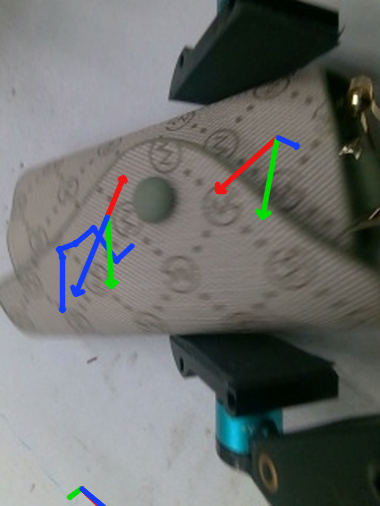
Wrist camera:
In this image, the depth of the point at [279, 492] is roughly 61 millimeters.
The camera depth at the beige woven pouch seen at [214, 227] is 73 millimeters.
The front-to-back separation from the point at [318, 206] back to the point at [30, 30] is 78 millimeters.
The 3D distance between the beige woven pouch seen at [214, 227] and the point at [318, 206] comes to 21 millimeters.
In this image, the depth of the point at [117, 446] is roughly 127 millimeters.
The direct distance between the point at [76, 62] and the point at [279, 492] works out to 150 millimeters.
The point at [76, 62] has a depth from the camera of 133 millimeters.
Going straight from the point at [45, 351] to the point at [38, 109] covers 102 millimeters.
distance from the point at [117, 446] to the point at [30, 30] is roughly 173 millimeters
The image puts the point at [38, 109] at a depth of 144 millimeters.
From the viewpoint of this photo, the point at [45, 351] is 144 millimeters away.
